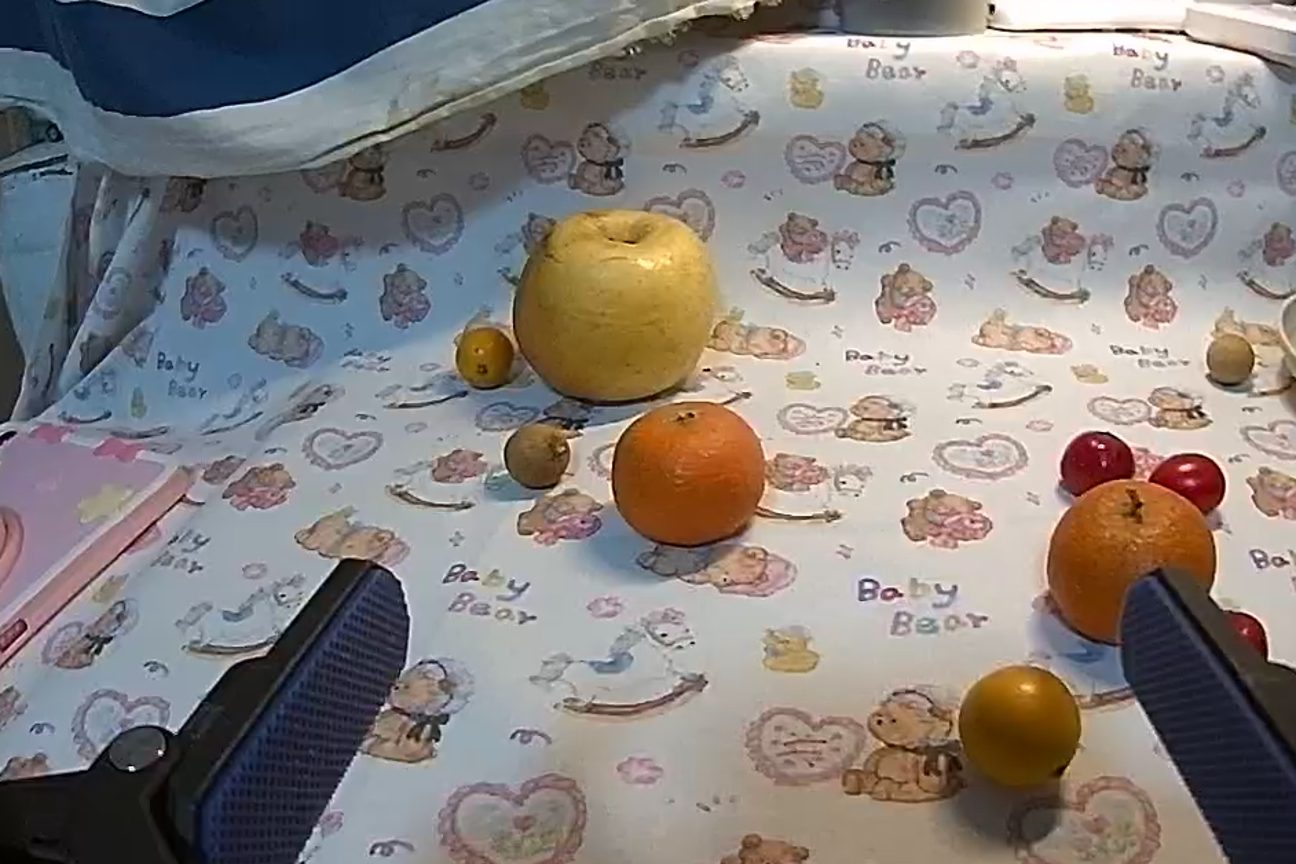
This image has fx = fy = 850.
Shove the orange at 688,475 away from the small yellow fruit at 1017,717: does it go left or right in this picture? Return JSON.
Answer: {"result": "left"}
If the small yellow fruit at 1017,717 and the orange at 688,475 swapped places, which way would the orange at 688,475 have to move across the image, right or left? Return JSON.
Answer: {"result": "right"}
